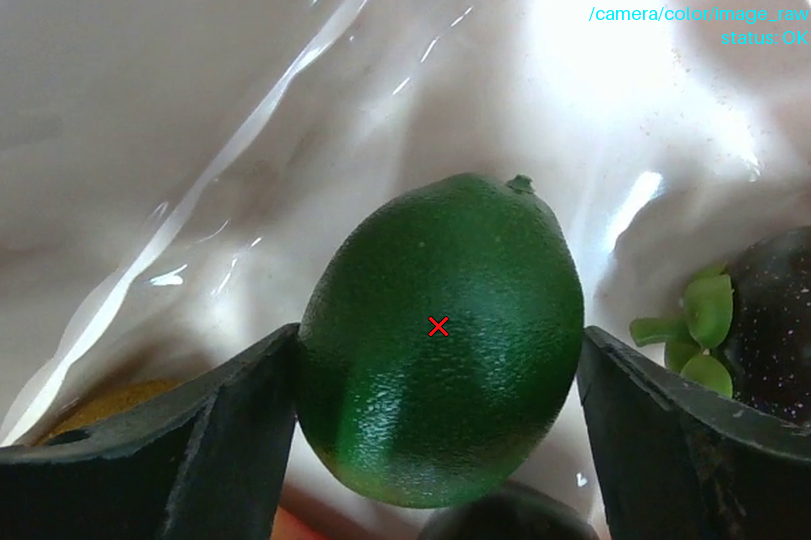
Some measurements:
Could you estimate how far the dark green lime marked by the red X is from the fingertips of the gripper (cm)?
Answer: Around 4.2 cm.
